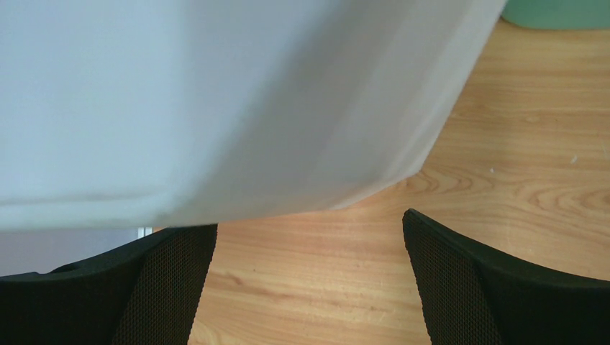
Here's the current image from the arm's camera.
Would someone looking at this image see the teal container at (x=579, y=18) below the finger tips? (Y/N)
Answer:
N
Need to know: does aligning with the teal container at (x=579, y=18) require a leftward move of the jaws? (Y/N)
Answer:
N
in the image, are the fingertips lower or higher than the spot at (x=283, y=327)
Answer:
higher
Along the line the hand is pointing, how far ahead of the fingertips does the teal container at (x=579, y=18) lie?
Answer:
around 6.5in
